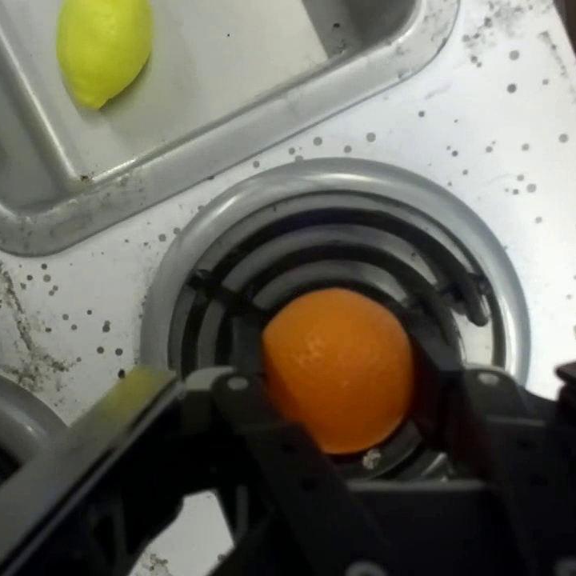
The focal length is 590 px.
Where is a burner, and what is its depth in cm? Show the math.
Pixel: (340, 222)
Endpoints: (161, 265), (513, 271)
Span in pixels = √((513 − 161)² + (271 − 265)²) = 352 px
Real span ≈ 12.8 cm
Depth = focal length × real span ÷ span in pixels = 590 × 12.8 ÷ 352 = 21.5 cm
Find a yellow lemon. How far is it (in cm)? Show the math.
Pixel: (105, 26)
Endpoints: (58, 54), (149, 54)
Span in pixels = 149 − 58 = 91 px
Real span ≈ 3.8 cm
Depth = focal length × real span ÷ span in pixels = 590 × 3.8 ÷ 91 = 24.6 cm
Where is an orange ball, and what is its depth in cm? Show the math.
Pixel: (336, 341)
Endpoints: (332, 288), (346, 453)
Span in pixels = √((346 − 332)² + (453 − 288)²) = 166 px
Real span ≈ 4.4 cm
Depth = focal length × real span ÷ span in pixels = 590 × 4.4 ÷ 166 = 15.6 cm
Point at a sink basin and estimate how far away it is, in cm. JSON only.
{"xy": [55, 166], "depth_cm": 27.3}
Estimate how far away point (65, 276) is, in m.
0.226
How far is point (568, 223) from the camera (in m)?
0.214
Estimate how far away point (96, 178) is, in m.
0.283
